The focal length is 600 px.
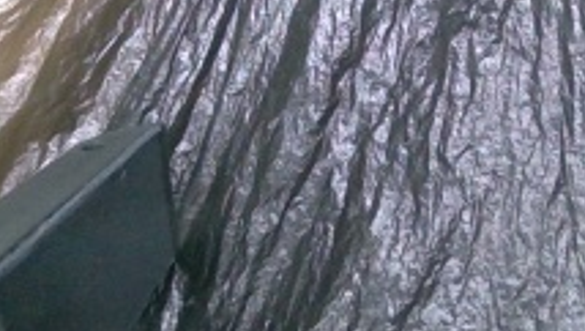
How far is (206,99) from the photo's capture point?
0.11 m

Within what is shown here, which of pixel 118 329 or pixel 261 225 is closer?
pixel 118 329

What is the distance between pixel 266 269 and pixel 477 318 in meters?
0.04

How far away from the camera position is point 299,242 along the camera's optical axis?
103mm

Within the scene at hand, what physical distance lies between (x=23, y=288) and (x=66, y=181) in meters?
0.01

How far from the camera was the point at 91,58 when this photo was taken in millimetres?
122

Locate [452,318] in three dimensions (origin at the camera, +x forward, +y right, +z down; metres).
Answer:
(0.095, 0.026, 0.025)

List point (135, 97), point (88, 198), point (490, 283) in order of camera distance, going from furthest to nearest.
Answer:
point (135, 97)
point (490, 283)
point (88, 198)

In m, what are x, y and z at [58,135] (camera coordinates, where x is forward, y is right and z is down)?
(0.111, -0.040, -0.006)

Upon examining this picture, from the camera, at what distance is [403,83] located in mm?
109

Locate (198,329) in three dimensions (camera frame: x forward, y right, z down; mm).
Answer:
(92, -13, 23)

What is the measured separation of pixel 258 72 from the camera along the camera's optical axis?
0.11 meters

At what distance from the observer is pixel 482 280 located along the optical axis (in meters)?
0.10

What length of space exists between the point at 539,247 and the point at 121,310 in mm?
64

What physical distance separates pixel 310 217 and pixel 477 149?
32 mm

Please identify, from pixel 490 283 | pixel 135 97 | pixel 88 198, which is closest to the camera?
pixel 88 198

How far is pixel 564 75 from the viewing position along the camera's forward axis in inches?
4.12

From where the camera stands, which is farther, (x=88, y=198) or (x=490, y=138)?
(x=490, y=138)

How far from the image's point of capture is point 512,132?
0.338ft

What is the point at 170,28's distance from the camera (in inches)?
4.77

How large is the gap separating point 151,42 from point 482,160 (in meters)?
0.07

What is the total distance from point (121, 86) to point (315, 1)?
0.133 ft

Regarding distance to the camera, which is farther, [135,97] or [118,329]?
[135,97]
